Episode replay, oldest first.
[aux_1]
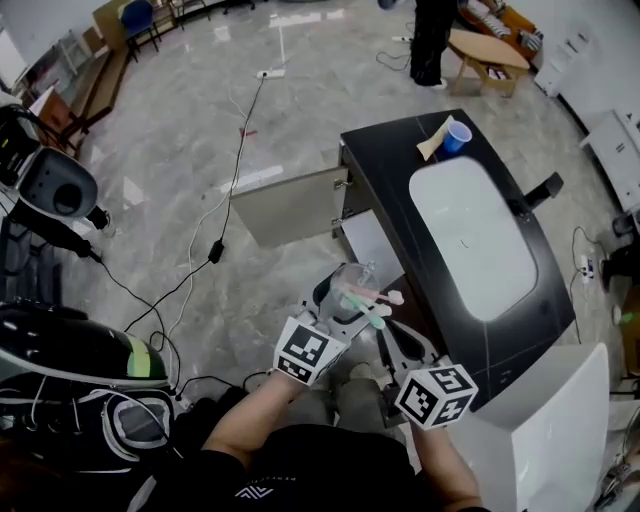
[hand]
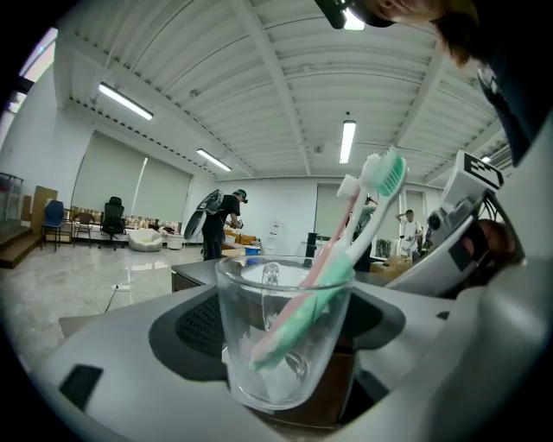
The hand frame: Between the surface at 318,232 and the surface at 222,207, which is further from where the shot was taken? the surface at 318,232
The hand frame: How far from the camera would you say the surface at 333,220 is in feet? 12.1 feet
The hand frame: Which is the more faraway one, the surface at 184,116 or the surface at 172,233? the surface at 172,233
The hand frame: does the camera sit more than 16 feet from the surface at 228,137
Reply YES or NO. NO
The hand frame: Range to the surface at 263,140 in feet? 8.7 feet
